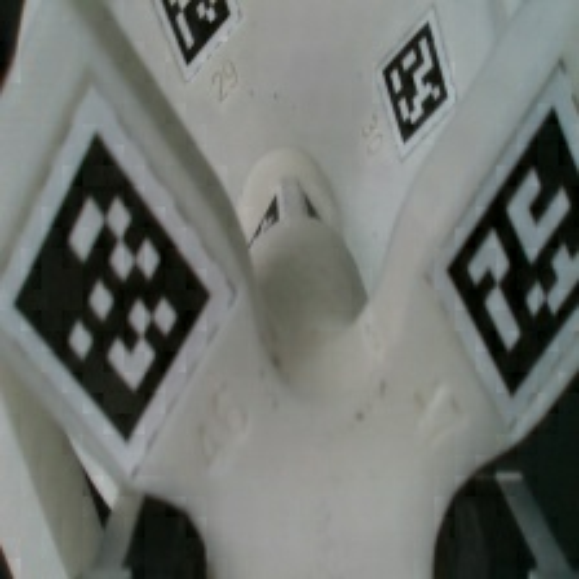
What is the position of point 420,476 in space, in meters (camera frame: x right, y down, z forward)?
(0.021, 0.018, 0.068)

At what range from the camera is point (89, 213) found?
0.051 metres

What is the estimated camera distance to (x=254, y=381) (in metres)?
0.061

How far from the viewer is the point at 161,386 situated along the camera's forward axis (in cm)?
5.8

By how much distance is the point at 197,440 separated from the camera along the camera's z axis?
6.2cm

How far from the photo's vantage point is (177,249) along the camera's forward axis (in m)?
0.054

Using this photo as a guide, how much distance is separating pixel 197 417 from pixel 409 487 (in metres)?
0.035

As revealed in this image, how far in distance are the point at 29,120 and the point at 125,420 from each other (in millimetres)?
25

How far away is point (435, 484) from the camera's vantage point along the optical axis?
0.069m

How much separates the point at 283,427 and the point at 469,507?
1.31 inches

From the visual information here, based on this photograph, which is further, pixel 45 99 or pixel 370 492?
pixel 370 492

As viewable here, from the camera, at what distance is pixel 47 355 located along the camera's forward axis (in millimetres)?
55

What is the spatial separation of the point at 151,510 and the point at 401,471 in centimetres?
4.0

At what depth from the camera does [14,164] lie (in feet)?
0.160

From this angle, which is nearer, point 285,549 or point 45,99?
point 45,99

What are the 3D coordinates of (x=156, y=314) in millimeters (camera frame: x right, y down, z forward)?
(-19, 2, 56)

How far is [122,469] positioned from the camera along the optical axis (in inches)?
2.40

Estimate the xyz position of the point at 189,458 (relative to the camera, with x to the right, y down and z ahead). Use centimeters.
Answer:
(-1.6, 1.5, 6.2)
